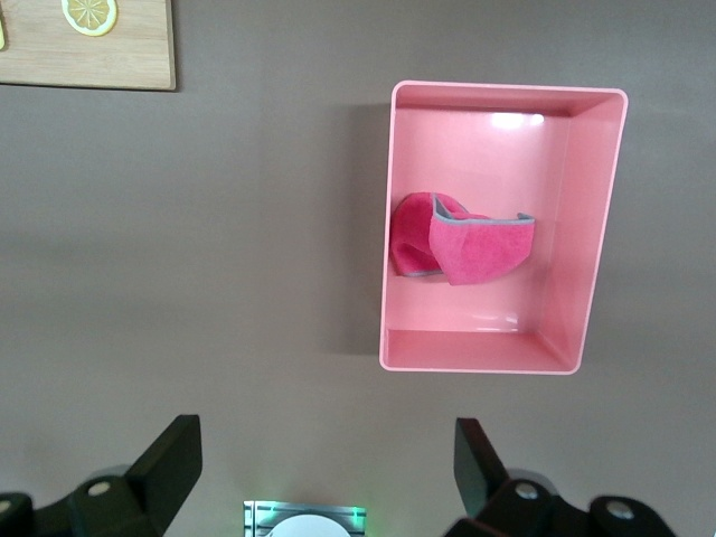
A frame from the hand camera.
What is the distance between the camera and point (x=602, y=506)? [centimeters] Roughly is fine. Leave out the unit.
10
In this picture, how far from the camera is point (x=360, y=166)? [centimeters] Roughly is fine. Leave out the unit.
55
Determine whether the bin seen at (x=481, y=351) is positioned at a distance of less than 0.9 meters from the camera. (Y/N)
Y
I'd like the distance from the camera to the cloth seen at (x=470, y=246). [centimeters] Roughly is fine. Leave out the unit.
49
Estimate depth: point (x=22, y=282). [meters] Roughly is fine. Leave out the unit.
0.59
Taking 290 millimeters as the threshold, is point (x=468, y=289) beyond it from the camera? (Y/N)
Y
